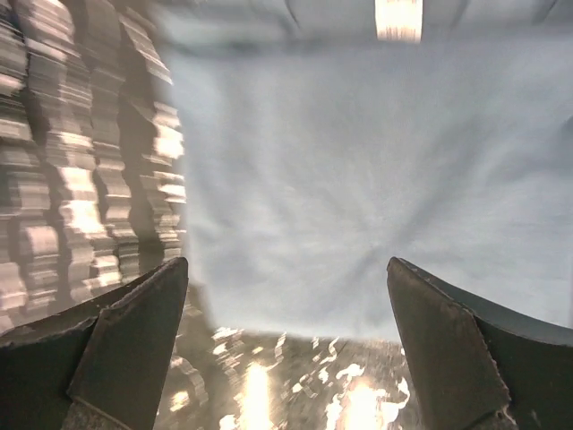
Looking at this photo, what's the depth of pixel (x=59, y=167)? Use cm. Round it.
31cm.

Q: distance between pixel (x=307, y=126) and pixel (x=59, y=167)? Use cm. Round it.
23cm.

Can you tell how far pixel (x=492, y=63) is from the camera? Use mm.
206mm.

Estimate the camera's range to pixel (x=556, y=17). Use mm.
193mm.

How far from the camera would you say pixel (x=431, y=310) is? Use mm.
103mm.

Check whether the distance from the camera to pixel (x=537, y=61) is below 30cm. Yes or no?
Yes.

